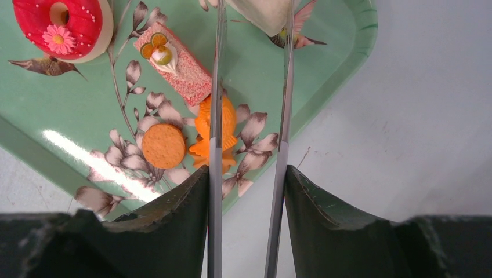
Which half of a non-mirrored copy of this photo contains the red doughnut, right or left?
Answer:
Left.
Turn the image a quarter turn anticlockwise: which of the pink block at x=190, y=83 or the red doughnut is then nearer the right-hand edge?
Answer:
The pink block.
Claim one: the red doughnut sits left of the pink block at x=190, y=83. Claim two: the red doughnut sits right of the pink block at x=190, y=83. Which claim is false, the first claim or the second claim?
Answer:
The second claim.
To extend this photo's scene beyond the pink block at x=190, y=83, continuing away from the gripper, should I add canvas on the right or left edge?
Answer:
Left.
